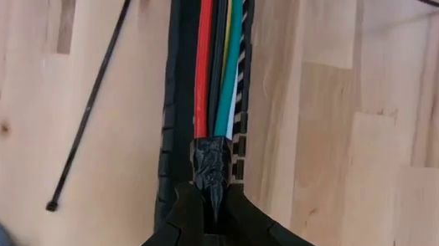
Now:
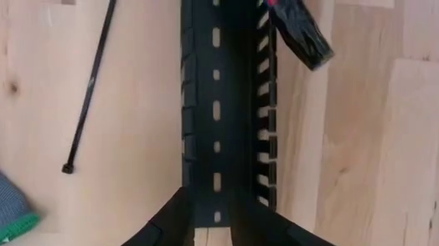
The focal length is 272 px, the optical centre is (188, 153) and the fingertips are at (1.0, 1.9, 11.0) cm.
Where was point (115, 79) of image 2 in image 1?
[104, 123]
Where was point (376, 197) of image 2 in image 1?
[342, 237]
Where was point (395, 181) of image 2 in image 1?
[359, 222]
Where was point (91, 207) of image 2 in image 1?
[73, 244]
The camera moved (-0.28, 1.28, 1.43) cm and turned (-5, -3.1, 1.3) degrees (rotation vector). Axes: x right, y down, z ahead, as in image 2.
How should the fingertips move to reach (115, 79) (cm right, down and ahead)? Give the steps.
Same point in image 1: (104, 123)
Lens distortion: small
With the camera's turn undone = (104, 123) rotated by (5, 3.1, -1.3) degrees = (118, 101)
Parallax in y = 101 - 79 = 22 px
Pixels from centre = 101 - 153 = -52 px
Depth = (focal length × move down - pixels from centre × move ahead) / parallax = (272 × 1.28 - (-52) × 1.43) / 22 = (348.16 - (-74.36)) / 22 = 422.52 / 22 = 19.2 cm
Right of the camera = (x - centre x) × depth / focal length = (115 - 188) × 19.2 / 272 = -5.2 cm
Down from the camera = (y - centre y) × depth / focal length = (79 - 153) × 19.2 / 272 = -5.2 cm
Offset = (right, down, depth) - fingertips = (-5.2, -5.2, 19.2) - (1.0, 1.9, 11.0) = (-6.2, -7.1, 8.2) cm
Between the fingers? no
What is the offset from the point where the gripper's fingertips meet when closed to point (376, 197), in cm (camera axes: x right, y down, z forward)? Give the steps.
Same point in image 1: (342, 237)
Lens distortion: small
With the camera's turn undone = (342, 237) rotated by (5, 3.1, -1.3) degrees = (360, 210)
Parallax in x = 360 - 376 = -16 px
Pixels from centre = 360 - 188 = 172 px
Depth = (focal length × move right - pixels from centre × move ahead) / parallax = (272 × (-0.28) - 172 × 1.43) / (-16) = (-76.16 - 245.96) / (-16) = -322.12 / (-16) = 20.1 cm
Right of the camera ≈ 14.1 cm
Down from the camera ≈ 3.3 cm
Offset = (right, down, depth) - fingertips = (14.1, 3.3, 20.1) - (1.0, 1.9, 11.0) = (13.1, 1.4, 9.1) cm
Between the fingers? no
